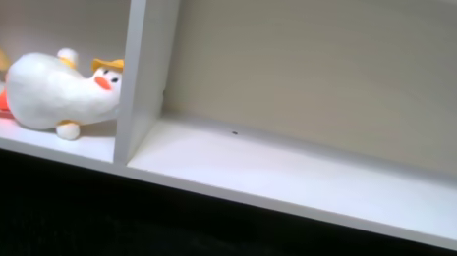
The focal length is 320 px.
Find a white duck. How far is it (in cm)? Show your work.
Position in the image: (58, 90)
Opposite edges: (29, 127), (44, 54)
Size in the image = sqrt((44 - 29)**2 + (127 - 54)**2) = 75 px
True size ~ 7.4 cm
Distance from the camera = focal length * true size / size in the image = 320 * 7.4 / 75 = 31.6 cm
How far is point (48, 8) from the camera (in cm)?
41.4
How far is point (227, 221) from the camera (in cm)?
41.9
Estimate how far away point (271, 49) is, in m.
0.432
